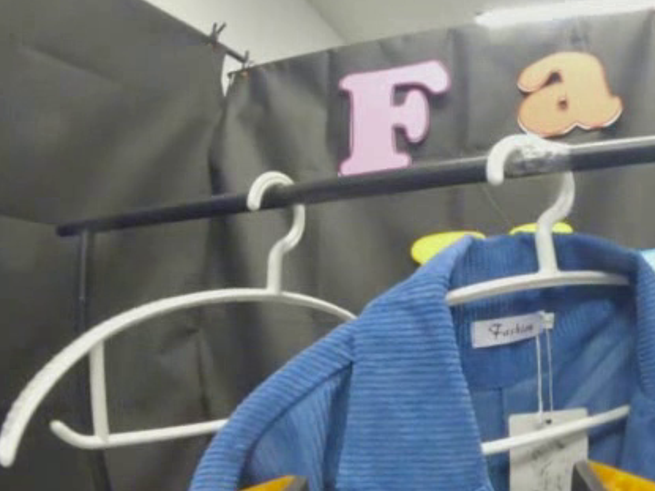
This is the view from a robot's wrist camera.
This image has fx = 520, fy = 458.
point column 524, row 270 depth estimate (cm):
28
point column 51, row 476 depth value (cm):
83
point column 647, row 341/point column 164, row 73 closer to camera:
point column 647, row 341
